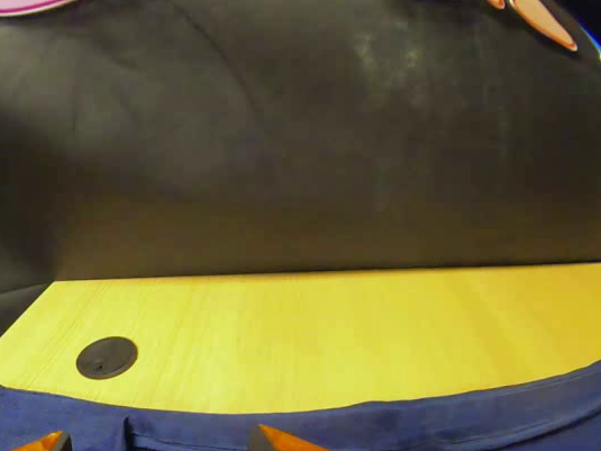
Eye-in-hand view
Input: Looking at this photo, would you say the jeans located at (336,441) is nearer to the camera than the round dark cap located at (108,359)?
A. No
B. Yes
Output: B
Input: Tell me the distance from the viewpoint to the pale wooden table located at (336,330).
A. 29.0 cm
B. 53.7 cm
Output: A
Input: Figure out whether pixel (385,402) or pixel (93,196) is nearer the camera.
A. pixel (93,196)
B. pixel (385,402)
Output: B
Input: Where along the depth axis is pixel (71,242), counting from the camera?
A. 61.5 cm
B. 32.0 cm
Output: B
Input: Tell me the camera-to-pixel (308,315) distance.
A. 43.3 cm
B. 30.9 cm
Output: B
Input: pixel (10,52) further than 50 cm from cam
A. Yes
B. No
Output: B
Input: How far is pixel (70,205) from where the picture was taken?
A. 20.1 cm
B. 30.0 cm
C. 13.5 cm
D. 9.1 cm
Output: B
